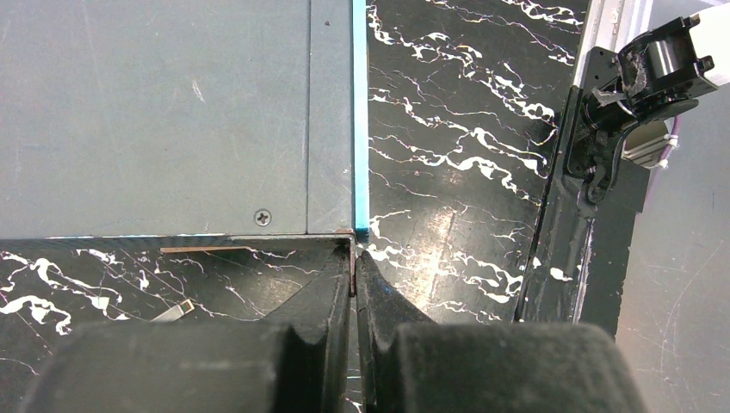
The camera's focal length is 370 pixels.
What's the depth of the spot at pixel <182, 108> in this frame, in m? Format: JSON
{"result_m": 0.125}

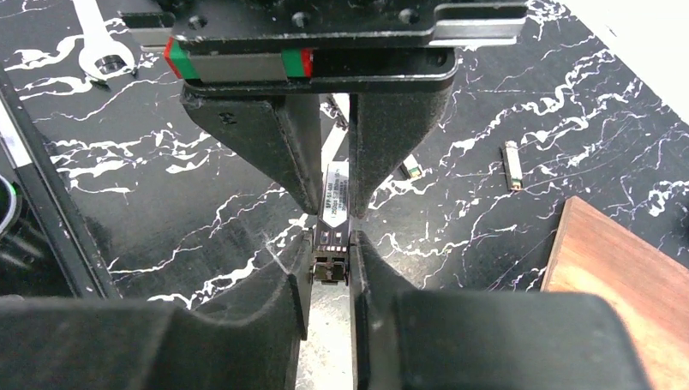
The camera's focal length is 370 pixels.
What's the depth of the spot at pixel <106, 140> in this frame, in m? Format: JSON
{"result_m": 0.311}

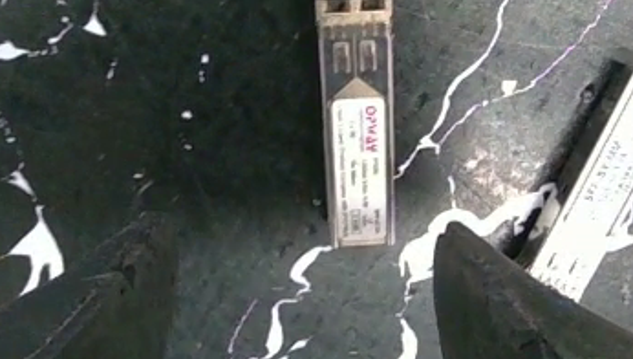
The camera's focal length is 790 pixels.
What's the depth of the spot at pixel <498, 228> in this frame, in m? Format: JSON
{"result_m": 0.172}

